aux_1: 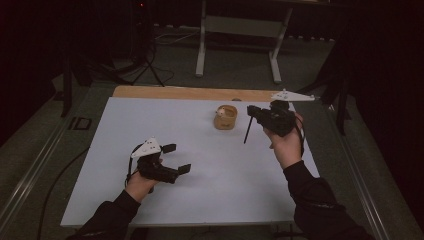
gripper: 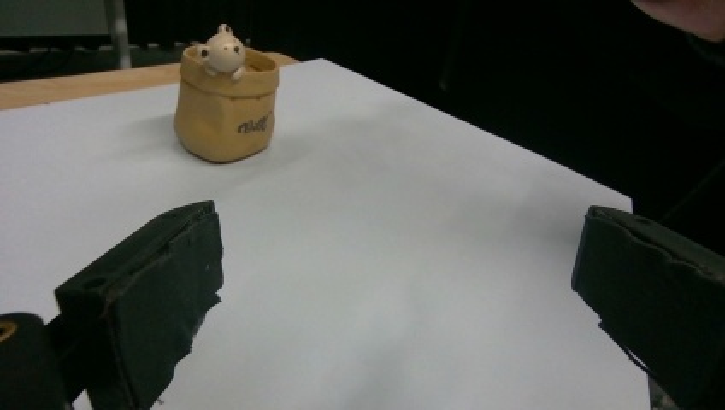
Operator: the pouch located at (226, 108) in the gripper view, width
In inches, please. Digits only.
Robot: 2.9
